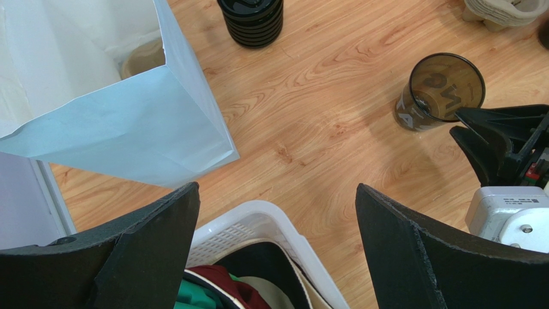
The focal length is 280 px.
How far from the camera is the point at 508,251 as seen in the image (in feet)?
0.219

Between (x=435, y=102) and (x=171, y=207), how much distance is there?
422 millimetres

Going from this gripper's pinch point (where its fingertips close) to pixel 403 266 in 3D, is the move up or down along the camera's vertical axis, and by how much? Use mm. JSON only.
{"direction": "down", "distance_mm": 17}

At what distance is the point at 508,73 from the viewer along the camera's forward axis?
0.427 meters

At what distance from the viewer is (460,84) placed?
0.360 m

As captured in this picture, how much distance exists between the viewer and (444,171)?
0.403 meters

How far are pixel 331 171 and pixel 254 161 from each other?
0.115 meters

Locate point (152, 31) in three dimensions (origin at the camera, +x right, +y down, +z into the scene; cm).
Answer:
(-18.5, -18.4, 40.7)

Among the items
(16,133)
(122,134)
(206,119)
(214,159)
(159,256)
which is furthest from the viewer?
(214,159)

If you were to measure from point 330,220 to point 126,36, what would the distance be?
0.390 m

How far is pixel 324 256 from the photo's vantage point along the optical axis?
388mm

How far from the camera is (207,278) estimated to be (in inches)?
10.32

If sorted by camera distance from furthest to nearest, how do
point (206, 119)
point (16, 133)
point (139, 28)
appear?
point (139, 28) → point (206, 119) → point (16, 133)

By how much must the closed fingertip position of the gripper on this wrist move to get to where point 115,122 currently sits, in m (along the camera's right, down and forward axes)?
(-0.109, -0.043, 0.038)

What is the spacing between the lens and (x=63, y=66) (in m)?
0.285

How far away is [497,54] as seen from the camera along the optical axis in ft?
1.422

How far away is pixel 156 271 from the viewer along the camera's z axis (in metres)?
0.097

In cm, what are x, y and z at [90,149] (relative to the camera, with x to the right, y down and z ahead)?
(-14.0, -0.6, 20.6)

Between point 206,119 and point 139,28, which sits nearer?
point 206,119

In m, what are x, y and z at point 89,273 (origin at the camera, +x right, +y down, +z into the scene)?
(-0.043, 0.026, 0.063)

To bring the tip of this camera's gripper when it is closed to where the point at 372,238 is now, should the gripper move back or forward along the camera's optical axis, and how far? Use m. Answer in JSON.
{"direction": "back", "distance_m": 0.028}

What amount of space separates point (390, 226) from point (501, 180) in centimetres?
21.5

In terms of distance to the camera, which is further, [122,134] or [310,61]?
[310,61]

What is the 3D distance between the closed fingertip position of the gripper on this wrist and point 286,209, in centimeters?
26.0

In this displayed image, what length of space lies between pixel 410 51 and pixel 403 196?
230 millimetres

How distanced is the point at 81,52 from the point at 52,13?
0.044 meters

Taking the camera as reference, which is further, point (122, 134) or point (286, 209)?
point (286, 209)
